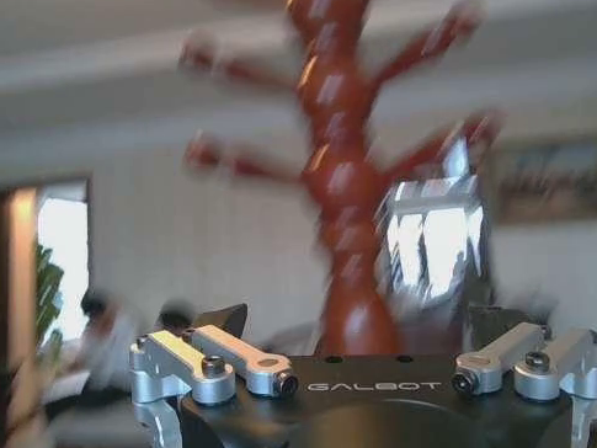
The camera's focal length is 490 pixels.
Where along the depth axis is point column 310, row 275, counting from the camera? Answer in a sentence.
It's roughly 350 cm from the lens.
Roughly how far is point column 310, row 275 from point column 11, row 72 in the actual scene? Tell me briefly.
approx 227 cm
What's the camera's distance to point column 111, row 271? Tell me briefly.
Roughly 390 cm.
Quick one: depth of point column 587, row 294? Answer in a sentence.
It's roughly 310 cm from the lens.
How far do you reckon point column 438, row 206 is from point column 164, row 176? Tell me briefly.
Somewhere around 207 cm.
